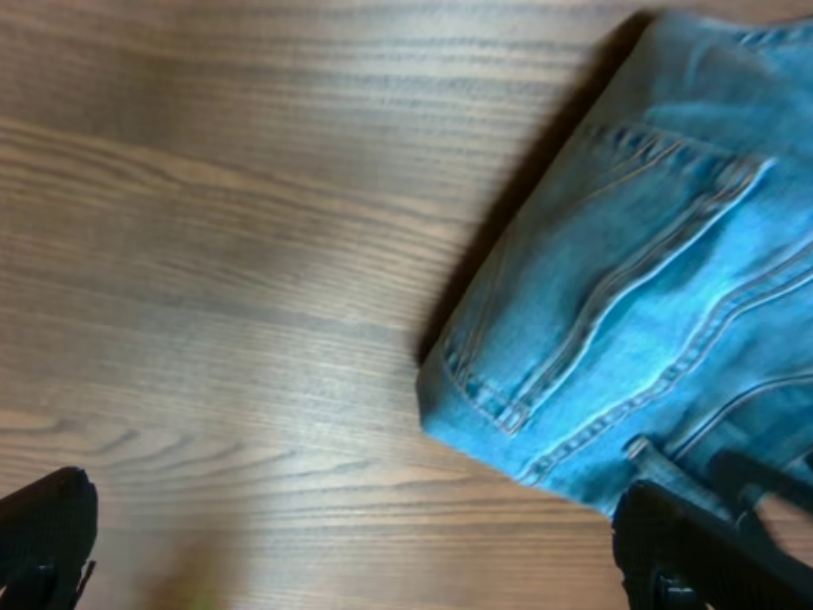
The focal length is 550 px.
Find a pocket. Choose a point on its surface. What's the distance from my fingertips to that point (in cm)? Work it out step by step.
Where the fingertips would meet: at (353, 501), depth ≈ 9.5 cm
Pocket: at (641, 185), depth ≈ 22.6 cm
Forward = object depth - fingertip depth = 22.6 - 9.5 = 13.1 cm
Right of the fingertips ≈ 11.8 cm
Down from the fingertips ≈ -8.4 cm
Distance = √(forward² + right² + down²) = √(13.1² + 11.8² + (-8.4)²) = 19.5 cm
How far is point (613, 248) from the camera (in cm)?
22.8
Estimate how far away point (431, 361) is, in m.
0.29
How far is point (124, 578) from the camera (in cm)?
36.8
